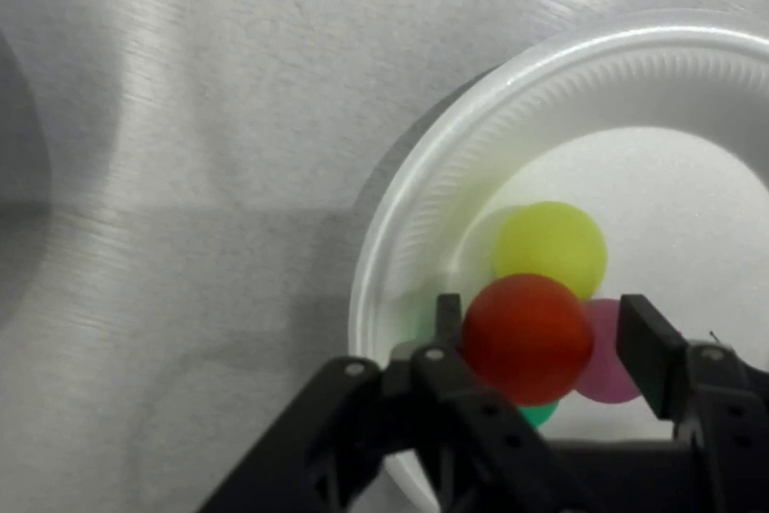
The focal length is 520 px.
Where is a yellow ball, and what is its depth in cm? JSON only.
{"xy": [553, 241], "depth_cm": 18.7}
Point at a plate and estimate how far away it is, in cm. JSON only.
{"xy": [696, 214], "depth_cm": 21.2}
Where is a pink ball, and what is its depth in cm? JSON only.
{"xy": [610, 363], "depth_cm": 17.8}
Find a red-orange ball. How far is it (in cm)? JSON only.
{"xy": [529, 338], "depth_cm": 15.4}
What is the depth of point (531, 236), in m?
0.189
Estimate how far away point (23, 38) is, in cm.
16.8
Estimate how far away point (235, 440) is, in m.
0.219
